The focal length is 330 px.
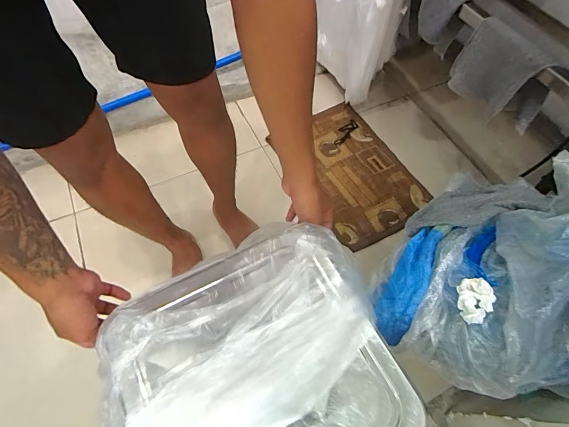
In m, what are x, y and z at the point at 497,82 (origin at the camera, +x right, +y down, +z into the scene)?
(0.434, -0.266, 0.668)

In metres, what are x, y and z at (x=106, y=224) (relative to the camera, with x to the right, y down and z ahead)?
(-0.493, 0.032, 0.933)

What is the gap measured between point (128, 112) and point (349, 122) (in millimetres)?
745

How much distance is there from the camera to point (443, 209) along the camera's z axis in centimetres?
52.1

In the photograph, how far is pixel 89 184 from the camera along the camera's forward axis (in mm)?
588

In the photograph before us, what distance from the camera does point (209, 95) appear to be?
0.55m

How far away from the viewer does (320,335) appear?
371 mm

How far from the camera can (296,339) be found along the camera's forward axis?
37.4 centimetres

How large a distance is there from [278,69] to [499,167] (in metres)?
1.03

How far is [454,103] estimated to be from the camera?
4.122ft

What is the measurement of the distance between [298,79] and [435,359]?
1.402 feet

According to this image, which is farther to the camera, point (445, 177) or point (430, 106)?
point (430, 106)

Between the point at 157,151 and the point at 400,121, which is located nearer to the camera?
the point at 157,151

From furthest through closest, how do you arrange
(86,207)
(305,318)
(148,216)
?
(86,207) > (148,216) > (305,318)

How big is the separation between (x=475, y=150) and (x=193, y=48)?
1036mm

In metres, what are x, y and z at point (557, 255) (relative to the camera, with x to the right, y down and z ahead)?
(0.348, 0.053, 0.414)

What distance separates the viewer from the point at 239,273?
1.399ft

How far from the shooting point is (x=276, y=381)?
0.35 m

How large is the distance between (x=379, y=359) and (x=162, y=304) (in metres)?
0.26

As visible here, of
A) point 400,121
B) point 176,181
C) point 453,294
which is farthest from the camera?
point 400,121

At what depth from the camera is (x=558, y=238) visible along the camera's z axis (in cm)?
40.1

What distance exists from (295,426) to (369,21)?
946 millimetres
